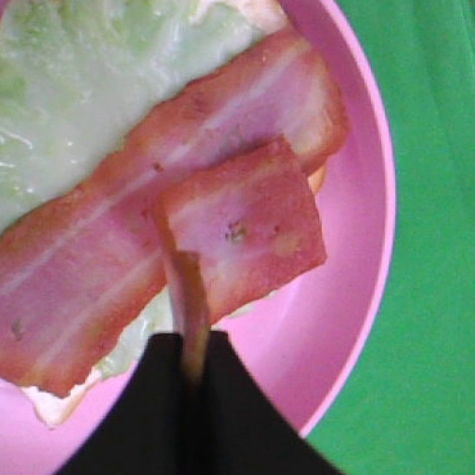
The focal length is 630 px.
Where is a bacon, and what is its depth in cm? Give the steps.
Position in the image: (245, 213)
Edge pixels: (211, 168), (274, 288)
Span in pixels = √((274 - 211)² + (288 - 168)²) = 136 px
True span ≈ 4.1 cm
Depth = focal length · true span / span in pixels = 630 · 4.1 / 136 = 19.0 cm
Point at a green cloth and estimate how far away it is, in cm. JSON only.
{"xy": [462, 419], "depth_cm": 28.6}
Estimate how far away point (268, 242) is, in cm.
18.7
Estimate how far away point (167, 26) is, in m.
0.18
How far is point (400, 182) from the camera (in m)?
0.25
